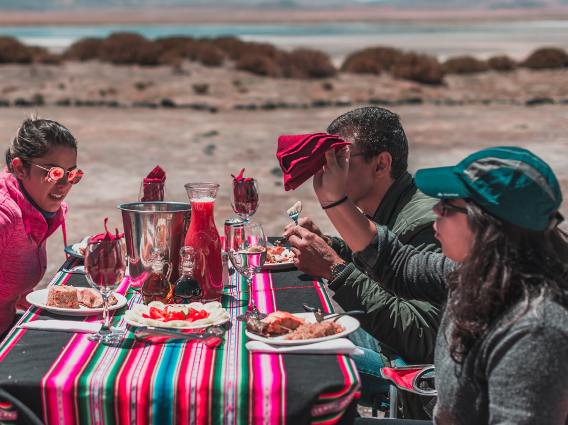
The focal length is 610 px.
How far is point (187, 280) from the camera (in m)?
2.145
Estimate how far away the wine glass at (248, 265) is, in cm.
211.3
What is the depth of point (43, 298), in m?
2.104
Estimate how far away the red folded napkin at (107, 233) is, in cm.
188.4
